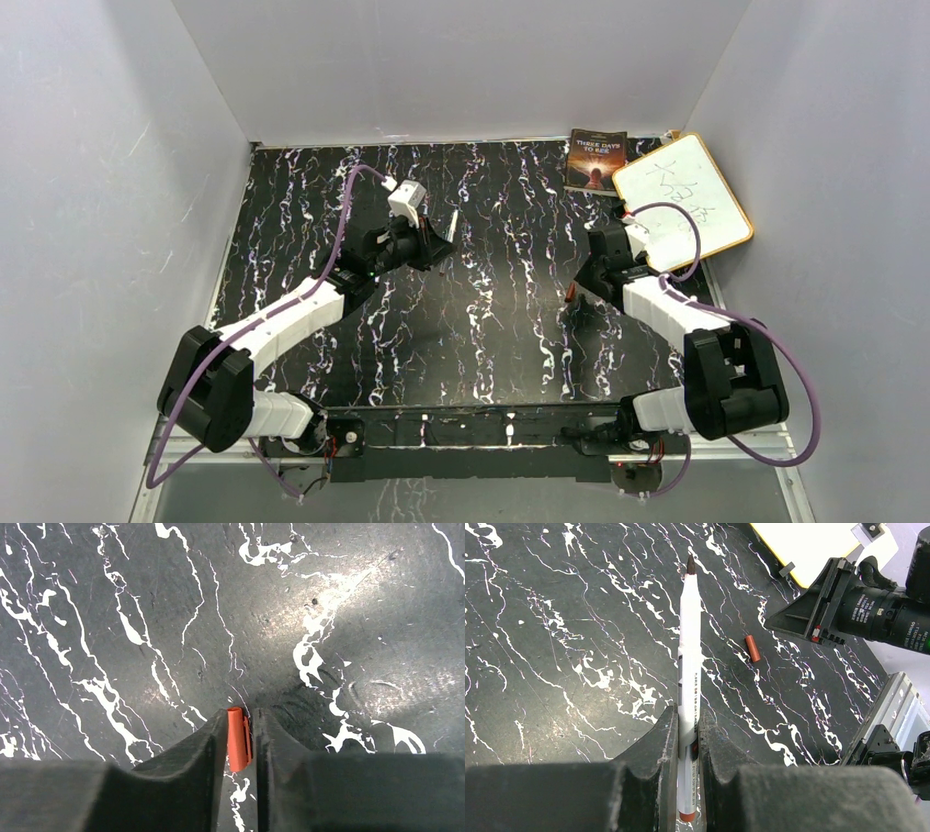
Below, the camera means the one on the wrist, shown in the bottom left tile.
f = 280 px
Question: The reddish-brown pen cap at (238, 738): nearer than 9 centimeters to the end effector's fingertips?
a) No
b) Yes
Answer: b

